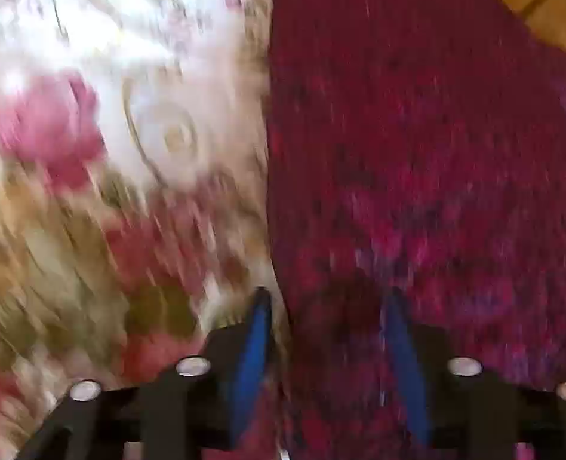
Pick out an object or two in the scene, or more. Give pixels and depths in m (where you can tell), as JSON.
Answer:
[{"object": "dark red sweater", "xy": [439, 143]}, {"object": "rose-printed cloth", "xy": [51, 143], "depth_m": 0.138}]

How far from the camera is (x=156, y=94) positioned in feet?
0.573

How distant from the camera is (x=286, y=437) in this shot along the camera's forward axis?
12.1cm

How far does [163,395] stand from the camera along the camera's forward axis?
0.231 ft

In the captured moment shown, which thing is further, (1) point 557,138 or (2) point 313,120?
(1) point 557,138

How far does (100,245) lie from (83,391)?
0.229 feet

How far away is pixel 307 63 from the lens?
0.595ft

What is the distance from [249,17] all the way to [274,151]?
0.130 meters

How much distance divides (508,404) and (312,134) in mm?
135

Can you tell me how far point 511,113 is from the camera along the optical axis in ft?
0.799

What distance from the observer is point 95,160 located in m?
0.144

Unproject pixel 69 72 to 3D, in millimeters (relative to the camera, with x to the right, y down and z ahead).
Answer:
(-117, -80, 159)

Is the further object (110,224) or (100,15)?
(100,15)

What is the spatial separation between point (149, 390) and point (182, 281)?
6.8 cm

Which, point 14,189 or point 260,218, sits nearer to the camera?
point 14,189

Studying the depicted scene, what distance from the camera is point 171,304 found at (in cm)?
13.3

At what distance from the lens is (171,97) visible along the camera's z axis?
178 millimetres

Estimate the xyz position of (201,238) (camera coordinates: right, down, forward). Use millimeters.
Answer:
(-34, 4, 149)
